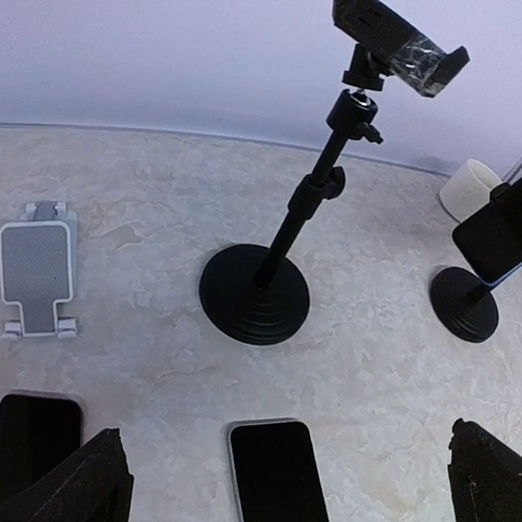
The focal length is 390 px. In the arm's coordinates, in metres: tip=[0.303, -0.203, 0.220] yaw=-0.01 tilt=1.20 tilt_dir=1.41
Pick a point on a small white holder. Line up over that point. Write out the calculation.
Small white holder: pixel (36, 266)
Spot straight below the gripper: (192, 503)
Offset right in the picture ≈ -0.158 m
Offset up in the picture ≈ 0.155 m
Picture right, in the arm's axes = (cos(yaw), sin(yaw)) = (cos(-0.01), sin(-0.01)) = (1.000, -0.010)
Picture up, in the arm's axes = (-sin(yaw), cos(yaw)) = (0.010, 1.000)
Move = offset right × picture right + offset up × picture up = -0.158 × (1.000, -0.010) + 0.155 × (0.010, 1.000) = (-0.156, 0.157) m
Target = tip + move = (0.303, -0.203) + (-0.156, 0.157) = (0.147, -0.046) m
Length of the move = √((-0.156)² + 0.157²) = 0.221 m
Lined up before the move (within 0.02 m)? 0.221 ≥ 0.02, so no
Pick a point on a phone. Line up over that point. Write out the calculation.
Phone: pixel (517, 218)
Spot straight below the gripper: (192, 503)
Offset right in the picture ≈ 0.257 m
Offset up in the picture ≈ 0.223 m
Picture right, in the arm's axes = (cos(yaw), sin(yaw)) = (cos(-0.01), sin(-0.01)) = (1.000, -0.010)
Picture up, in the arm's axes = (-sin(yaw), cos(yaw)) = (0.010, 1.000)
Move = offset right × picture right + offset up × picture up = 0.257 × (1.000, -0.010) + 0.223 × (0.010, 1.000) = (0.259, 0.220) m
Target = tip + move = (0.303, -0.203) + (0.259, 0.220) = (0.562, 0.017) m
Length of the move = √(0.259² + 0.220²) = 0.340 m
Lined up before the move (within 0.02 m)? 0.340 ≥ 0.02, so no
